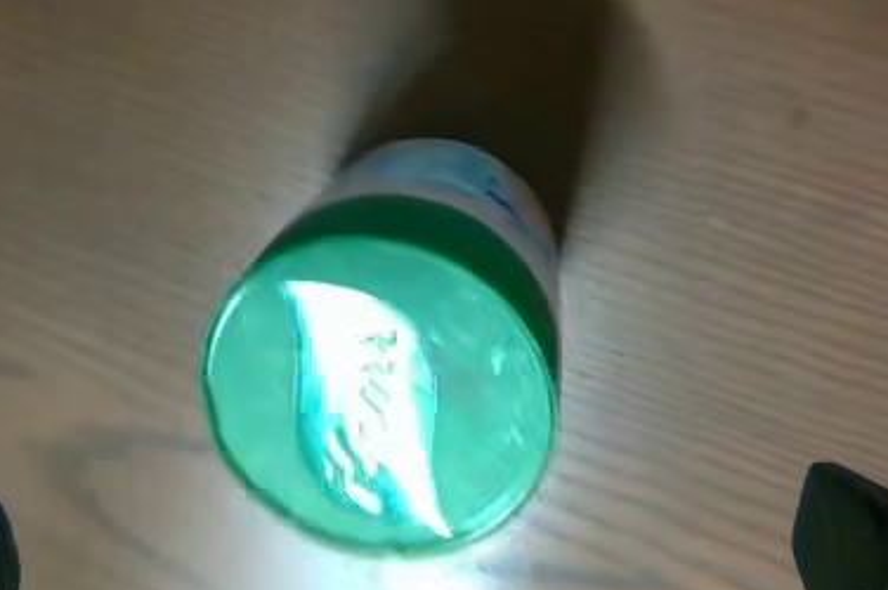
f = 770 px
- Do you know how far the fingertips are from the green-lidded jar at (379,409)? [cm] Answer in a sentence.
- The gap between the jaw tips and the green-lidded jar at (379,409) is about 4.1 cm.
